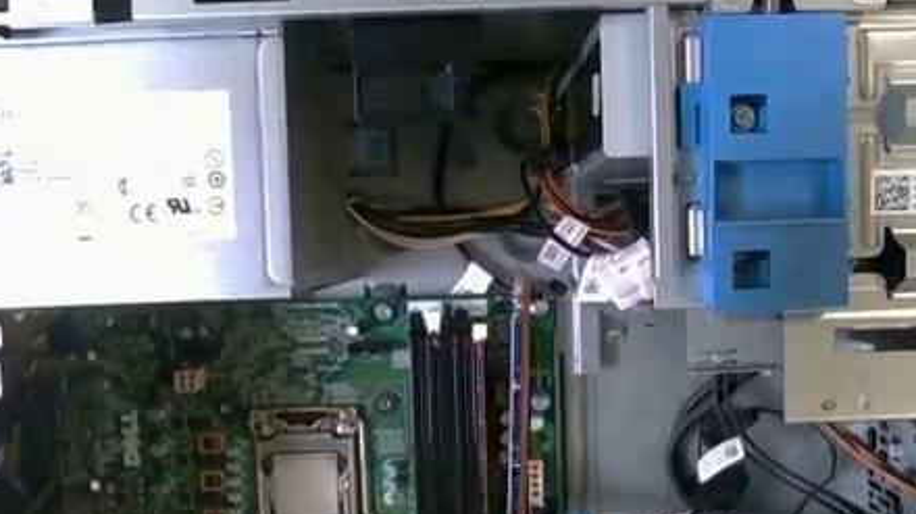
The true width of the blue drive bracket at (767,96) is 1.6 inches.
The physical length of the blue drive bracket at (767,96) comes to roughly 3.2 inches.
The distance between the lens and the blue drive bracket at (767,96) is 8.9 inches.
